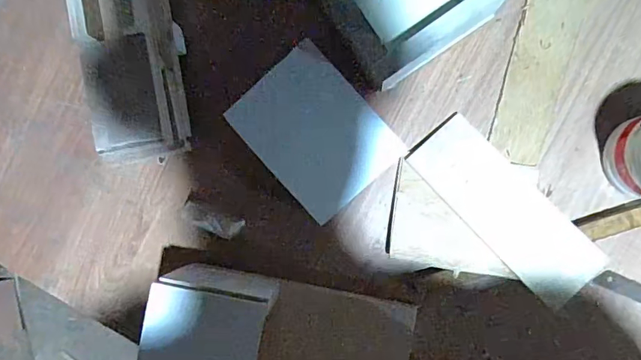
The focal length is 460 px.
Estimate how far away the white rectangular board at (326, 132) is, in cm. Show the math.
Endpoints: (260, 78), (362, 190)
Physical size ≈ 15.1 cm
Apparent size = √((362 − 260)² + (190 − 78)²) = 151 px
Distance = focal length × physical size ÷ apparent size = 460 × 15.1 ÷ 151 = 46.0 cm
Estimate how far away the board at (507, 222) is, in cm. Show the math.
Endpoints: (428, 133), (583, 286)
Physical size ≈ 21.0 cm
Apparent size = √((583 − 428)² + (286 − 133)²) = 218 px
Distance = focal length × physical size ÷ apparent size = 460 × 21.0 ÷ 218 = 44.3 cm
